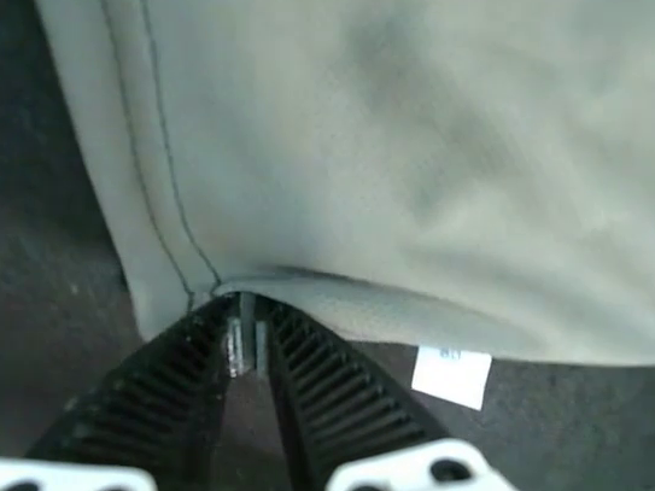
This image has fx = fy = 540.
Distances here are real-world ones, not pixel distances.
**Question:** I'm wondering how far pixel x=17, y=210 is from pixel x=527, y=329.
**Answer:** About 136 mm

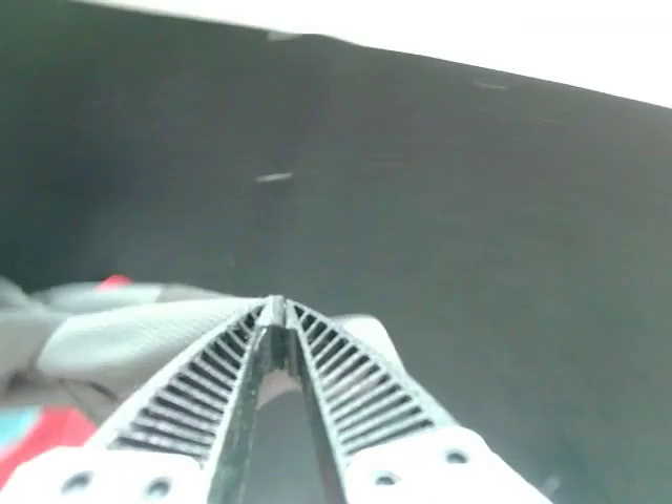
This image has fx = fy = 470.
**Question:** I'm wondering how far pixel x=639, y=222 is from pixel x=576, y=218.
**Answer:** About 43 mm

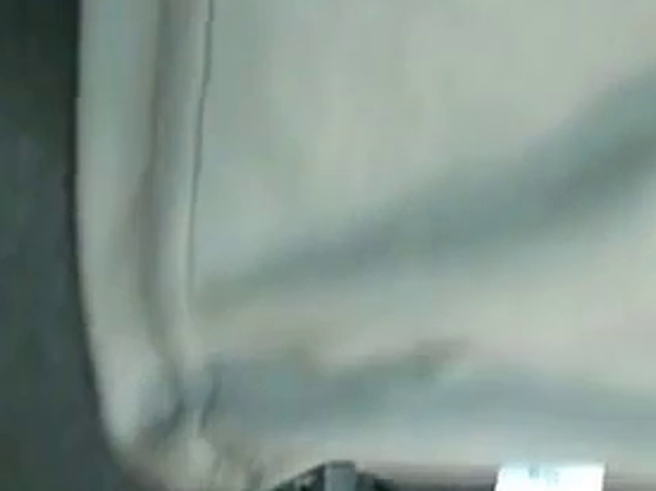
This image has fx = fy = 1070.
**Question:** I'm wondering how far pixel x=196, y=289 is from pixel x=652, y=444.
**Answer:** About 87 mm

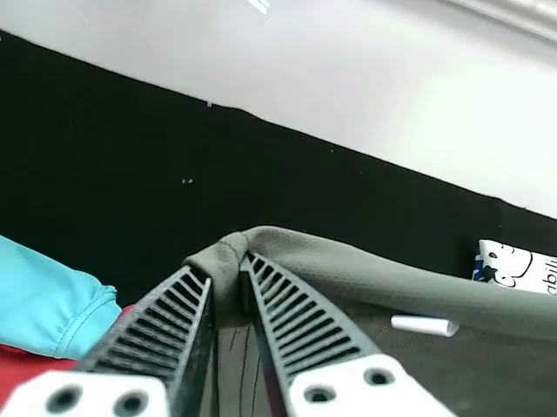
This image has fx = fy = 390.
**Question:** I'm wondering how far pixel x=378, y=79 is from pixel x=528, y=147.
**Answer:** About 250 mm

